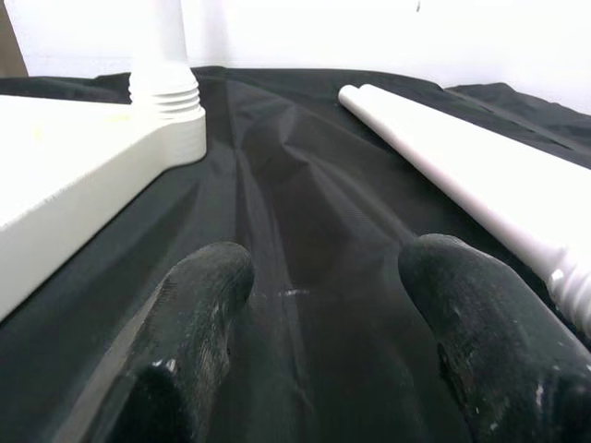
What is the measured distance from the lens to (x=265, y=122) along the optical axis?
356 millimetres

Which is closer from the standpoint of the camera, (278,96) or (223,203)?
(223,203)

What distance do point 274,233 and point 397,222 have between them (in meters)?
0.07

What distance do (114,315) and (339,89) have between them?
0.37 m

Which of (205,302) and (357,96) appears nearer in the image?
(205,302)

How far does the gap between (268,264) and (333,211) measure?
59mm

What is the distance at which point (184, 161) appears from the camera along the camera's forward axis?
27.8cm

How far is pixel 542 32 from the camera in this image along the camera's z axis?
17.34 inches

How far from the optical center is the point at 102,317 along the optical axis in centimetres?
15.0

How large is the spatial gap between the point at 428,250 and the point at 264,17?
39.0 centimetres

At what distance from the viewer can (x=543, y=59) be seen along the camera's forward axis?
1.488 feet

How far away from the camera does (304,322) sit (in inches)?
5.65

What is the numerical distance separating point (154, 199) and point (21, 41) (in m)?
0.30

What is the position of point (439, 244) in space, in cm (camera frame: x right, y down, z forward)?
(3.4, 0.7, 8.8)

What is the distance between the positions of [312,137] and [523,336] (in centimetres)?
28.2

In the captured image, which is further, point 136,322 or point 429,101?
point 429,101

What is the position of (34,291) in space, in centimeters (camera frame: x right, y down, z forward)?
(-11.5, 3.3, 16.3)

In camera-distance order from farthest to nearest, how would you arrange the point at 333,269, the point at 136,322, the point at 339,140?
the point at 339,140
the point at 333,269
the point at 136,322

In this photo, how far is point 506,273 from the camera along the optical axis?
72 mm

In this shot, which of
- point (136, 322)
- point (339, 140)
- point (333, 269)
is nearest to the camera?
point (136, 322)

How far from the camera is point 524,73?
1.506ft

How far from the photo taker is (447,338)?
75 mm

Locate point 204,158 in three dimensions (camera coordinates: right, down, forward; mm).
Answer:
(-71, -46, 293)
